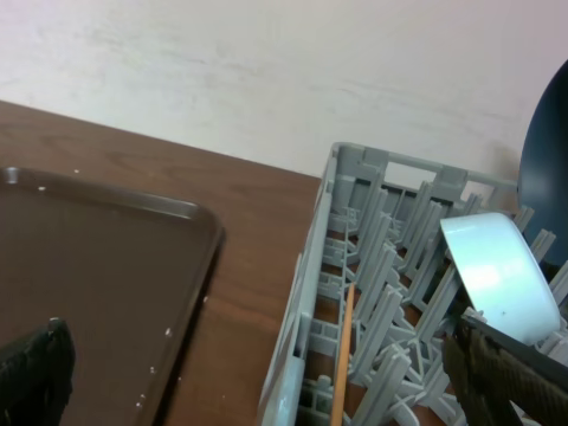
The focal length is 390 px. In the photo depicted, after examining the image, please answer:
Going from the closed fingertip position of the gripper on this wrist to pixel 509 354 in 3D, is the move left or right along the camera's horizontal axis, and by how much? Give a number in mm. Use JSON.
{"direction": "right", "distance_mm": 51}

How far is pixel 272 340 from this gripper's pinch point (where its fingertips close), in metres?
0.238

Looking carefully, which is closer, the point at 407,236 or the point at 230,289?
the point at 230,289

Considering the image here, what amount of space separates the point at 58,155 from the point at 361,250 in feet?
1.419

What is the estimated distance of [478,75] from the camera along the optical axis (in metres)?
0.533

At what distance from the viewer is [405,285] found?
1.372 ft

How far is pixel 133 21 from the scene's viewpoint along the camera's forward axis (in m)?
0.561

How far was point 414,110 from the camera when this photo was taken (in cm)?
56.4

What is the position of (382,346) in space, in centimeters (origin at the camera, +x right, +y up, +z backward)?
(7.9, -10.8, -31.8)

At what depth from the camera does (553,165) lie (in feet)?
1.486

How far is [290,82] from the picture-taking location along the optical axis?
569mm

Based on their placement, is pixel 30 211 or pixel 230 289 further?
pixel 30 211

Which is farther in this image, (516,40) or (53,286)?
(516,40)

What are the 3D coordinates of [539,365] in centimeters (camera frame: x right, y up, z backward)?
(4.6, -2.7, -7.3)

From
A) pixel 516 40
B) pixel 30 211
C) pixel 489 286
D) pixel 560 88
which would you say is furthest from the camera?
pixel 516 40

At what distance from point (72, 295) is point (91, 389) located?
96 millimetres

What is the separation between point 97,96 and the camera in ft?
2.048

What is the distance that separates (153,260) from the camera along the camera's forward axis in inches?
14.75

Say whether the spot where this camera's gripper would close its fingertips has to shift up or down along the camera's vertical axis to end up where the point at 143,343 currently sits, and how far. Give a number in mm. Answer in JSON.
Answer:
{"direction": "down", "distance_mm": 67}

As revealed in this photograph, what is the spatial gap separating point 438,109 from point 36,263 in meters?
0.535

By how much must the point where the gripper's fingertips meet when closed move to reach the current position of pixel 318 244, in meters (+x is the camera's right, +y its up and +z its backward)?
(0.032, 0.012, -0.182)

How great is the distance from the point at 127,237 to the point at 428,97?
0.443 meters

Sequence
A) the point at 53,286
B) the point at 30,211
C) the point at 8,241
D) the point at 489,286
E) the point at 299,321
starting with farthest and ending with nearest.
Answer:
the point at 30,211 > the point at 8,241 > the point at 53,286 > the point at 489,286 > the point at 299,321

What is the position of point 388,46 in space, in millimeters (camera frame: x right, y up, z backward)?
(141, 226, -532)

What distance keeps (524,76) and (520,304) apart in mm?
378

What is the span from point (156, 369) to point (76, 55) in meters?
0.553

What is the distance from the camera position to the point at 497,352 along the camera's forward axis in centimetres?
8.1
